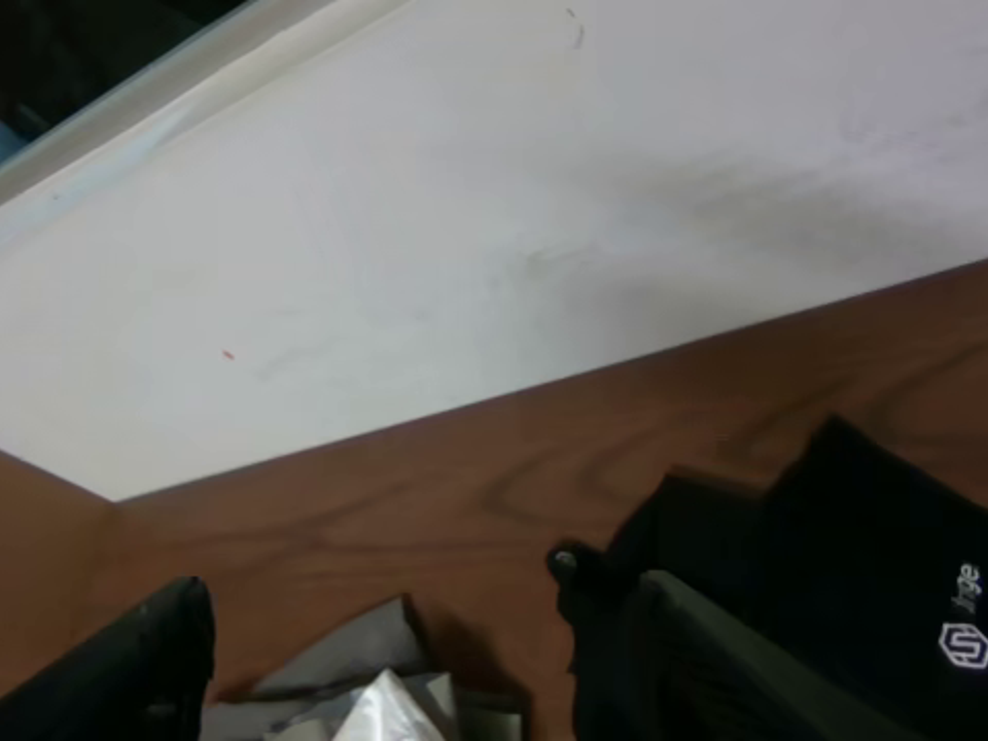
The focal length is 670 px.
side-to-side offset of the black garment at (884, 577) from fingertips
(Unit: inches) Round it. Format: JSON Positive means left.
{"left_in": -11}
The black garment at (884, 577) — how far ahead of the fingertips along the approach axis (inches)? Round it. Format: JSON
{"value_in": 9}
